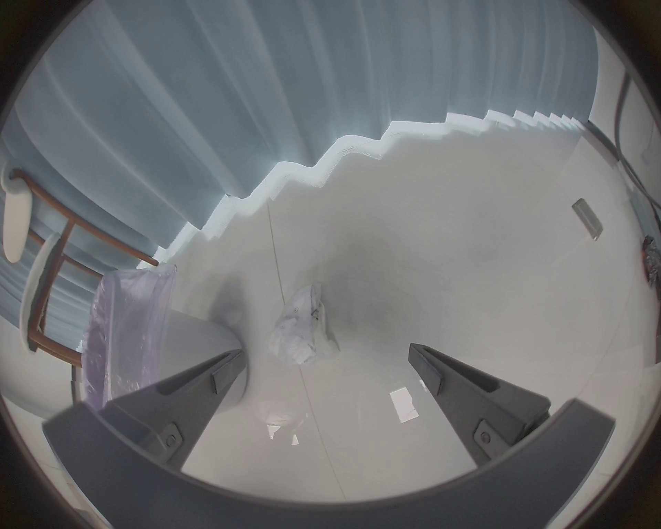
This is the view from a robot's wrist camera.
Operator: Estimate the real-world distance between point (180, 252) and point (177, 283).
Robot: I get 13.0 cm.
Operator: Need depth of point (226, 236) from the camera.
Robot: Estimated at 46.3 cm.
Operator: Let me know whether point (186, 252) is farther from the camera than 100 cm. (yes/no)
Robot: No
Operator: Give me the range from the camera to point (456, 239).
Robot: Approximately 28.4 cm.
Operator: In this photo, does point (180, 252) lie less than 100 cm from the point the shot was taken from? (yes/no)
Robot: Yes
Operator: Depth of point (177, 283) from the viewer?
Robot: It's roughly 45.1 cm from the lens.
